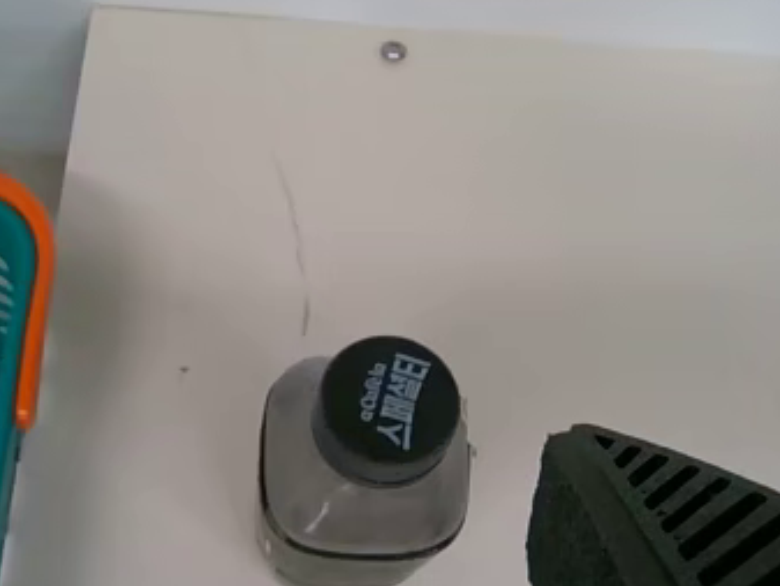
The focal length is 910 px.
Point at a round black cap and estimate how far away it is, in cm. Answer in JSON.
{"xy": [387, 413], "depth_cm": 24.2}
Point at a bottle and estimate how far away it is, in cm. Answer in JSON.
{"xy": [366, 455], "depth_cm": 23.8}
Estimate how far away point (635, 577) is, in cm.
8.7
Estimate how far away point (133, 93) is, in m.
0.48
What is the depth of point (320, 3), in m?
0.50
